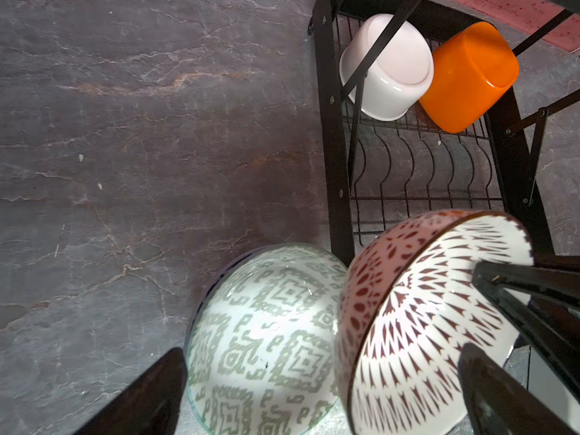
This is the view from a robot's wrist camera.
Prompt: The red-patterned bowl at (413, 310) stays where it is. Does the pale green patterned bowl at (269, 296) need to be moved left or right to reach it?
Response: Right

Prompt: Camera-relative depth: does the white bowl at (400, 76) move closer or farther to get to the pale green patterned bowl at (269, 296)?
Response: Closer

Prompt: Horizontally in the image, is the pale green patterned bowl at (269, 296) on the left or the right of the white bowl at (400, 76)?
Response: Left

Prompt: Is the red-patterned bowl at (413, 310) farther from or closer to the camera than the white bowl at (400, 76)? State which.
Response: Closer

